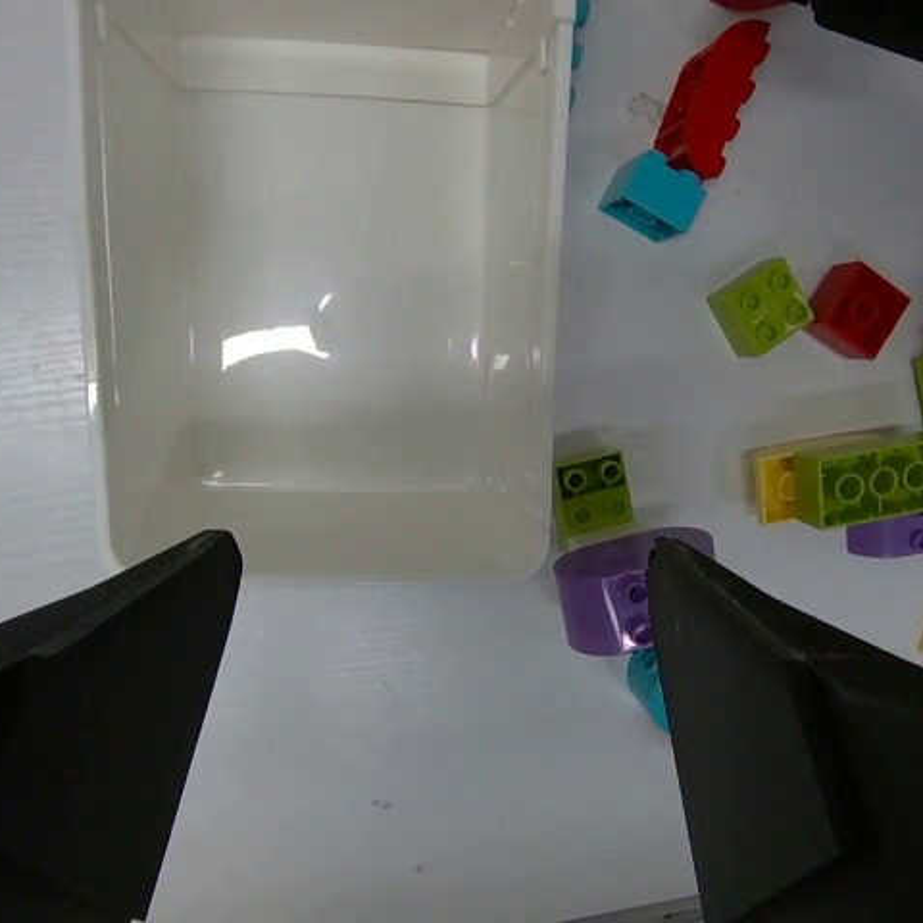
To bring the small cube at (652,197) to the horizontal middle of the image, push it to the left.
Since the small cube at (652,197) won't move, the white tray at (324,216) must go to the right in the image to meet it.
